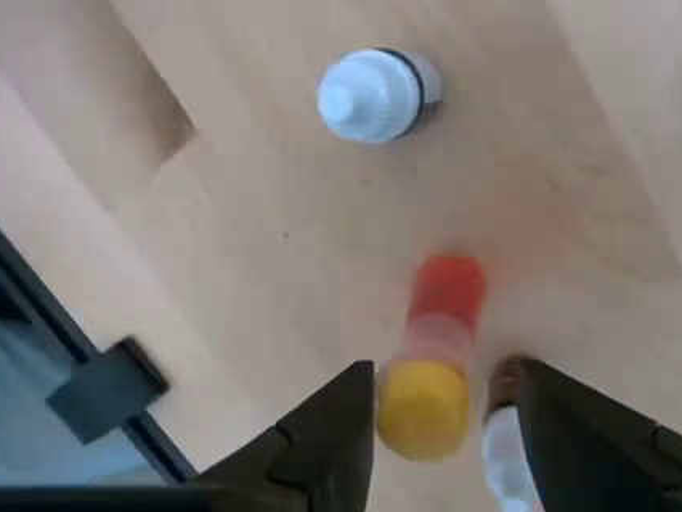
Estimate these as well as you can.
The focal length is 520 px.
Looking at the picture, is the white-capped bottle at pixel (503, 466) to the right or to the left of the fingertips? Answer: Right.
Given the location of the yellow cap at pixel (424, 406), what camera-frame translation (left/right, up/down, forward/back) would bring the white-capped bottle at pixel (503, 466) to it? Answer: Left 0.8 inches, up 0.8 inches and back 1.0 inches.
